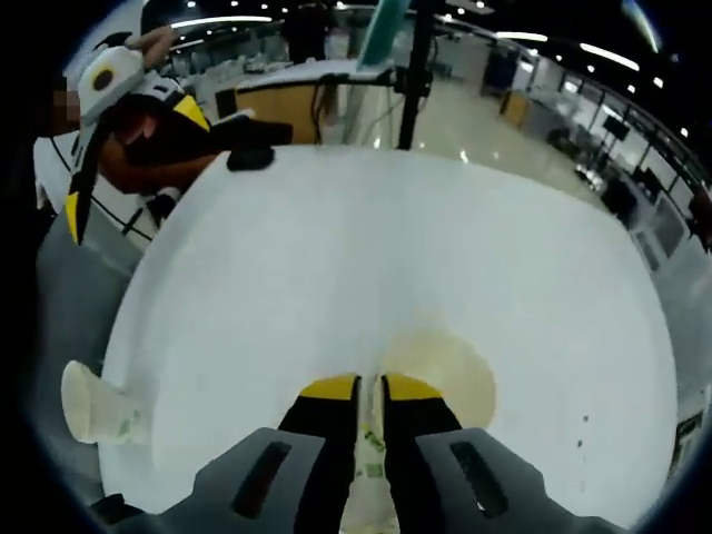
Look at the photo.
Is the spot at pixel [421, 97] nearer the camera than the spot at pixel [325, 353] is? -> no
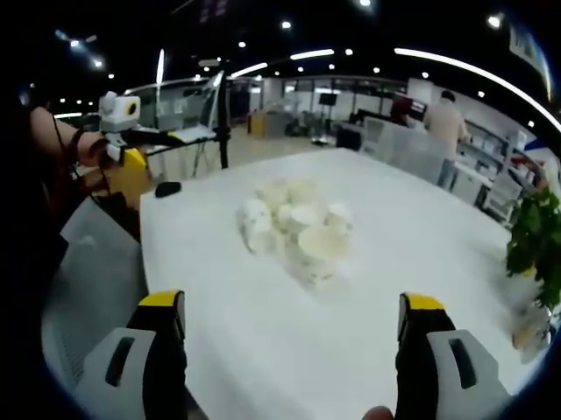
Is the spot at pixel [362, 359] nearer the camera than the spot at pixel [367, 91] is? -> yes
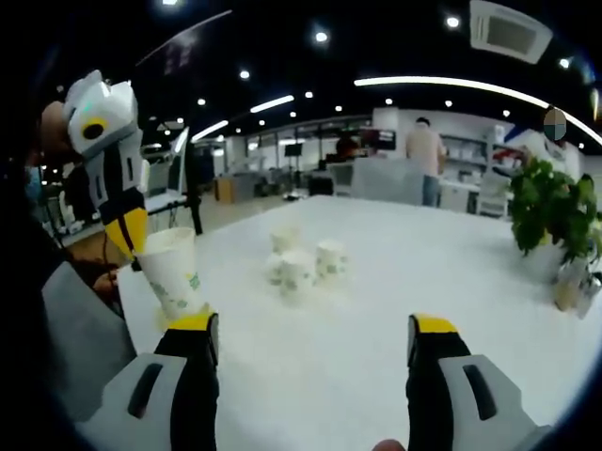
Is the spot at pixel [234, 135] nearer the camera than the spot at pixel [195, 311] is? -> no
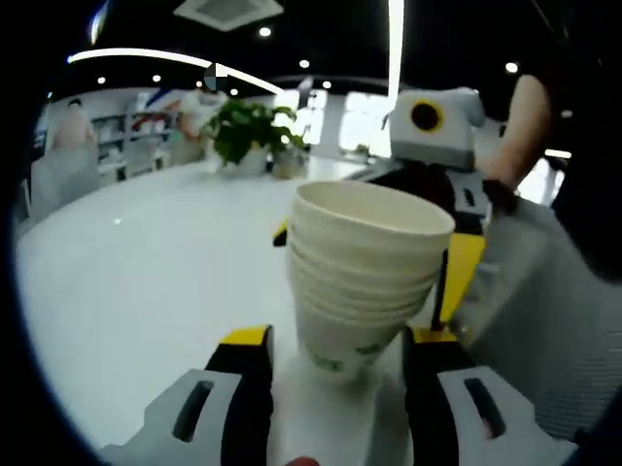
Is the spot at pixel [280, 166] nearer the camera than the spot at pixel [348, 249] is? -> no
